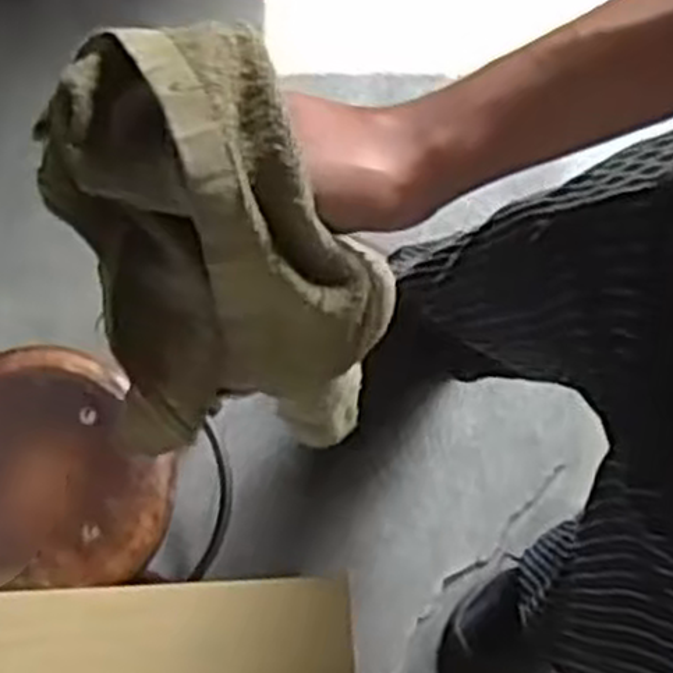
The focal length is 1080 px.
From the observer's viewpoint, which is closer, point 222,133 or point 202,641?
point 222,133

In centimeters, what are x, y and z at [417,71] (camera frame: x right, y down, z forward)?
(11.6, -38.3, 155.3)

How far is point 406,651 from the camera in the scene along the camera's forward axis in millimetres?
1376

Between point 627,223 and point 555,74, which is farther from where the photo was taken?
point 627,223

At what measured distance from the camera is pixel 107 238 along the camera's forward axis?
37.7cm

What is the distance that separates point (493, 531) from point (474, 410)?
0.155 metres

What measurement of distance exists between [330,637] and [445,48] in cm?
102.5

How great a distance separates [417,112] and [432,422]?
1.067 meters

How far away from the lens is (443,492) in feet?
4.674

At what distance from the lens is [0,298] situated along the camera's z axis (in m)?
1.463

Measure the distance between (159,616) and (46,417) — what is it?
0.819 ft

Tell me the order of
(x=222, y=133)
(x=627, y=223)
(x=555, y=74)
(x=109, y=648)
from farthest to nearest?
(x=109, y=648), (x=627, y=223), (x=555, y=74), (x=222, y=133)

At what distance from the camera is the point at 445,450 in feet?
4.687

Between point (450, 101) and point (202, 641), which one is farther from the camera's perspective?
point (202, 641)

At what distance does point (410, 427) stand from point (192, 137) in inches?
43.86

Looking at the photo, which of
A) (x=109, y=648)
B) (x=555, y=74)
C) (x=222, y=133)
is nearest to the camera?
(x=222, y=133)

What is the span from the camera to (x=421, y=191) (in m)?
0.385

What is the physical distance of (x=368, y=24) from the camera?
1624 mm

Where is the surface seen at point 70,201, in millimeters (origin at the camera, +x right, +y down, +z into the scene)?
(-94, -48, 372)

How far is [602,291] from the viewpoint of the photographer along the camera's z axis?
0.580 meters

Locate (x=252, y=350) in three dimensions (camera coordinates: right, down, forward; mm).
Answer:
(-32, 5, 411)

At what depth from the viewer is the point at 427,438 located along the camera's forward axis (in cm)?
143.2

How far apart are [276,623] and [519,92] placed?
58.6 centimetres
